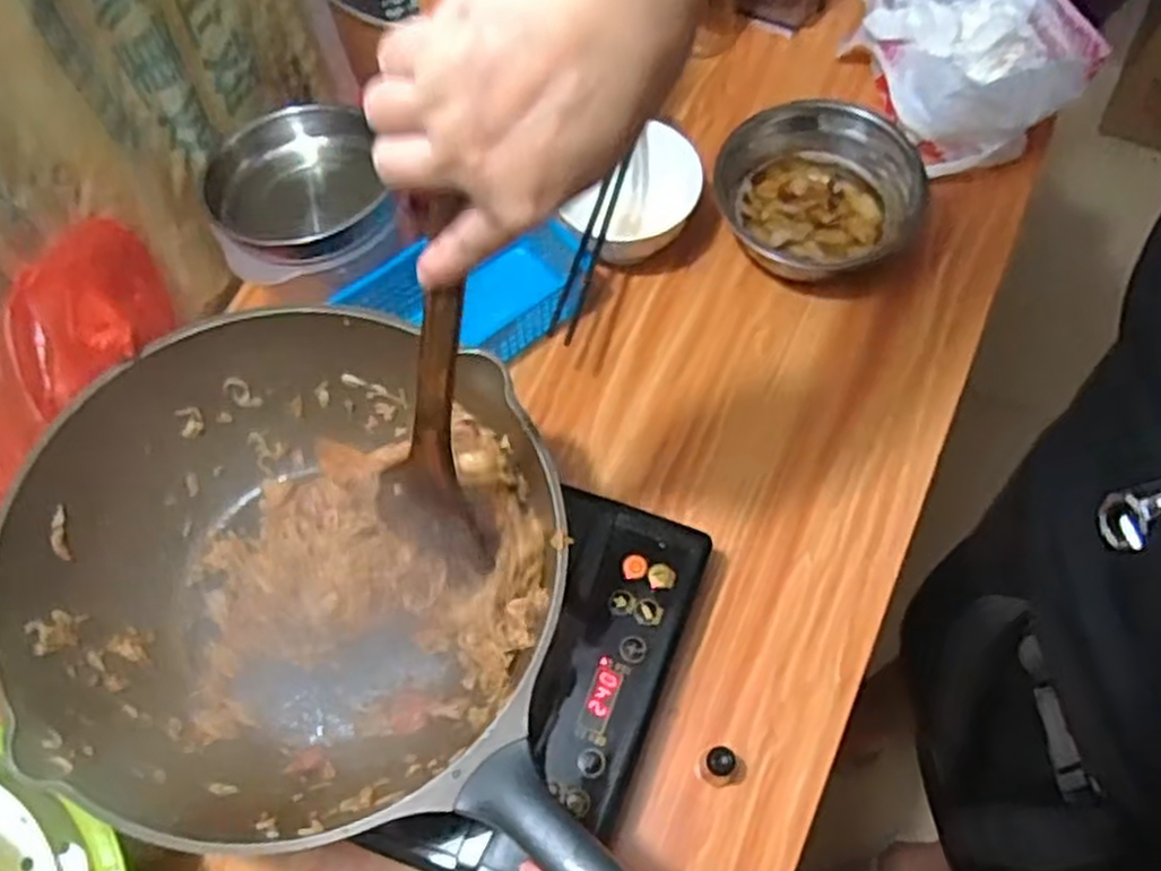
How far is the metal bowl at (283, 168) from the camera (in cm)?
67.5
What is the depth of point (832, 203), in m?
0.694
